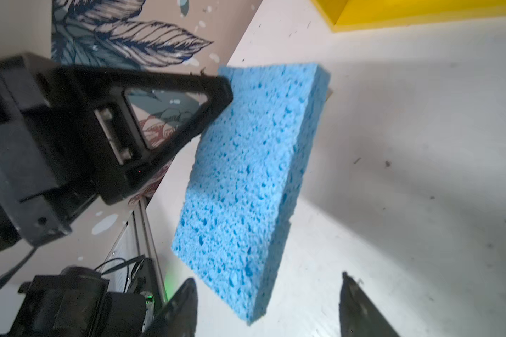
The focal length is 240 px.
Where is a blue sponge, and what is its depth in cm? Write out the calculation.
Location: (254, 149)
Opposite edges: (214, 290), (277, 65)
Apparent span = √((277 − 214)² + (290 − 65)²) = 234 px
Physical span ≈ 11.6 cm
Distance = focal length × physical span / apparent span = 240 × 11.6 / 234 = 11.9 cm
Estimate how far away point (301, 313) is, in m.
0.20
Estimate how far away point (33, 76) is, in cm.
8.8
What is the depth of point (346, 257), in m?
0.20
